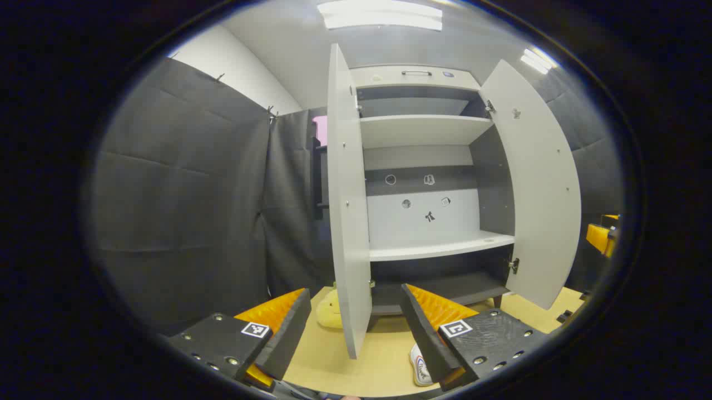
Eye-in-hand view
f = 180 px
Measured from the camera, the surface at column 451, row 323 is 7 cm away.
The distance between the camera and the surface at column 426, row 307 comes out to 9 cm.
The surface at column 432, row 298 lies at roughly 10 cm from the camera.
Between the surface at column 406, row 295 and the surface at column 424, row 306, the one that lies farther from the camera is the surface at column 406, row 295.
A straight line from the surface at column 406, row 299 to the surface at column 451, row 323 would be 5 cm long.
The estimated depth of the surface at column 406, row 299 from the camera is 11 cm.
